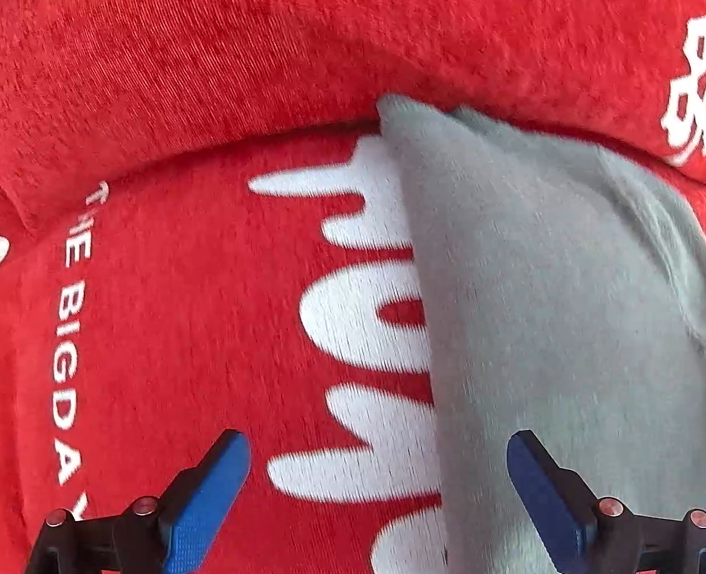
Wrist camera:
Operator: How far is the point at (528, 446) away from the point at (166, 344) in centimeters?
Robot: approximately 18.3 centimeters
Operator: The point at (202, 131) closer than the point at (517, 407)? Yes or no?
Robot: no
Operator: is the camera less than 10 centimeters away from the point at (185, 160)
Yes or no?
Robot: no
Operator: Between the point at (384, 237) and the point at (202, 131), what's the distance in centimeters?
Robot: approximately 13.5 centimeters
Operator: Of the point at (164, 252) and the point at (528, 446), which lies nearer to the camera?
Robot: the point at (528, 446)
